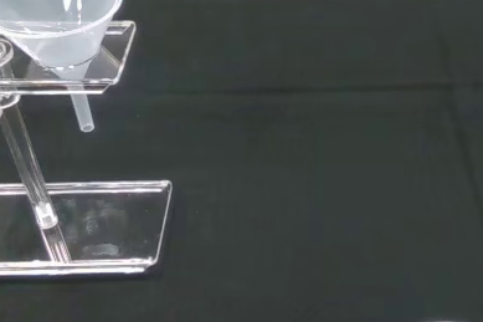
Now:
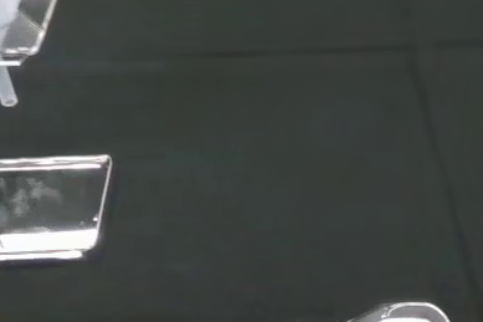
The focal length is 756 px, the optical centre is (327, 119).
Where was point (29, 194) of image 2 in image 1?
[98, 214]
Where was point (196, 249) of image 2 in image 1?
[248, 267]
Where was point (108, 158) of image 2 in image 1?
[169, 183]
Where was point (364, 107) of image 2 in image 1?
[405, 141]
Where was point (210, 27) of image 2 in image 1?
[262, 65]
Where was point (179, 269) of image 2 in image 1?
[232, 285]
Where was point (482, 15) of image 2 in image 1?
out of view
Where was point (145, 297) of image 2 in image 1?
[201, 310]
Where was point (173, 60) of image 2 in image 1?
[227, 94]
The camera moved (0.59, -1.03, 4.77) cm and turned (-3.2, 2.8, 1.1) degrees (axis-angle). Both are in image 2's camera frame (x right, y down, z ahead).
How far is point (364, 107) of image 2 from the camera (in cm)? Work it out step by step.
Match in image 1: (405, 141)
Lens distortion: small
Corrected for the turn = (405, 141) rotated by (3.2, -2.8, -1.1) degrees = (368, 98)
Disparity in y = 98 − 107 = -9 px, too small to triangulate
Depth ≈ 69.3 cm
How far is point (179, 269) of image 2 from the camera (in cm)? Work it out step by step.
Match in image 1: (232, 285)
Lens distortion: small
Corrected for the turn = (232, 285) rotated by (3.2, -2.8, -1.1) degrees = (198, 244)
Disparity in y = 244 − 269 = -25 px
Pixels from centre = 244 − 119 = 125 px
Depth = (focal length × move down − pixels from centre × move ahead) ÷ disparity = (756 × (-1.03) − 125 × 4.77) ÷ (-25) = (-778.68 − 596.25) ÷ (-25) = -1374.93 ÷ (-25) = 55.0 cm
